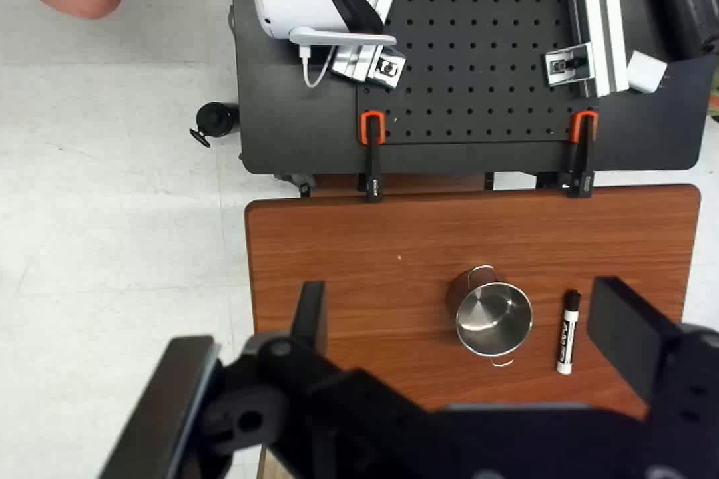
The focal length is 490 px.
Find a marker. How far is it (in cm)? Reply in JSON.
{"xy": [572, 298], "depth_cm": 68.3}
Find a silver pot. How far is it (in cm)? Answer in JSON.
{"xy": [489, 305], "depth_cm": 66.6}
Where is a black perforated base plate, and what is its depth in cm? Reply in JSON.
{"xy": [471, 97], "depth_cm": 60.7}
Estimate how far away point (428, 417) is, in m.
0.09
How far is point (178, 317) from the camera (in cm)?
143.6
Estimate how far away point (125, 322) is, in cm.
142.3
